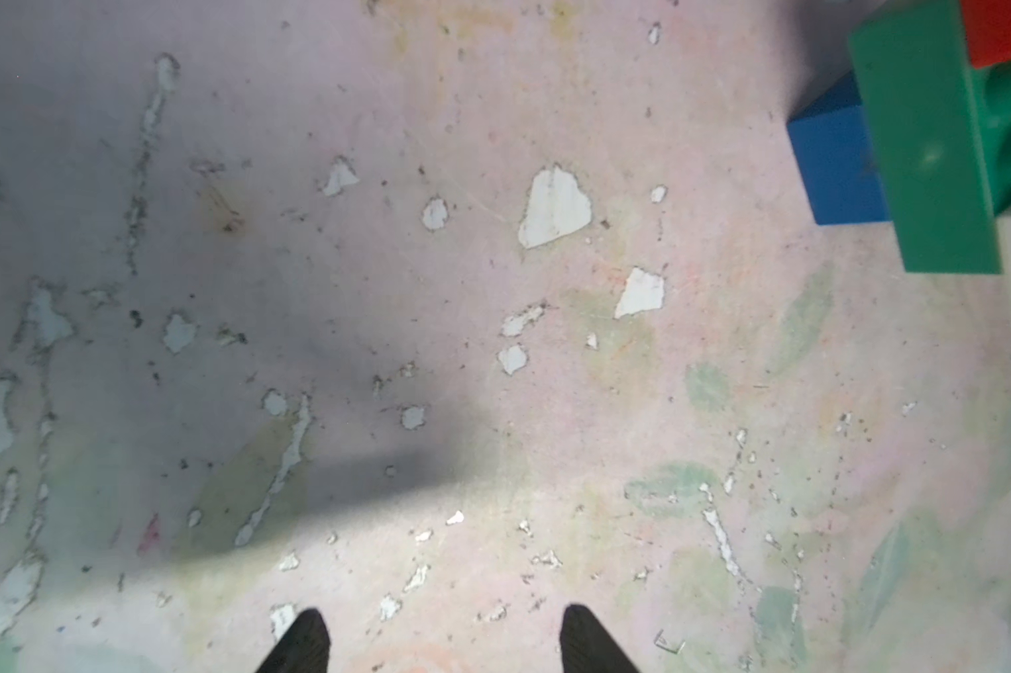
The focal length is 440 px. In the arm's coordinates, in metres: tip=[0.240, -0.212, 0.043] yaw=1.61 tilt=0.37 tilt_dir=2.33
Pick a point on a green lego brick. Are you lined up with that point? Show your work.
Green lego brick: pixel (971, 132)
Spot straight below the gripper: (413, 531)
Error right in the picture ≈ 0.109 m
Error up in the picture ≈ 0.093 m
Picture right, in the arm's axes = (cos(yaw), sin(yaw)) = (cos(1.61), sin(1.61)) = (-0.039, 0.999)
Picture up, in the arm's axes = (-sin(yaw), cos(yaw)) = (-0.999, -0.039)
Move = error right × picture right + error up × picture up = 0.109 × (-0.039, 0.999) + 0.093 × (-0.999, -0.039) = (-0.097, 0.105) m
New position = tip + move = (0.240, -0.212) + (-0.097, 0.105) = (0.143, -0.107) m
Length of the move = √((-0.097)² + 0.105²) = 0.143 m
Lined up (within 0.02 m)? 0.143 ≥ 0.02, so no
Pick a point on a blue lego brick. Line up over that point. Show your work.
Blue lego brick: pixel (830, 140)
Spot straight below the gripper: (413, 531)
Error right in the picture ≈ 0.110 m
Error up in the picture ≈ 0.097 m
Picture right, in the arm's axes = (cos(yaw), sin(yaw)) = (cos(1.61), sin(1.61)) = (-0.039, 0.999)
Picture up, in the arm's axes = (-sin(yaw), cos(yaw)) = (-0.999, -0.039)
Move = error right × picture right + error up × picture up = 0.110 × (-0.039, 0.999) + 0.097 × (-0.999, -0.039) = (-0.101, 0.106) m
New position = tip + move = (0.240, -0.212) + (-0.101, 0.106) = (0.139, -0.106) m
Length of the move = √((-0.101)² + 0.106²) = 0.146 m
Lined up to begin with (within 0.02 m)? 0.146 ≥ 0.02, so no
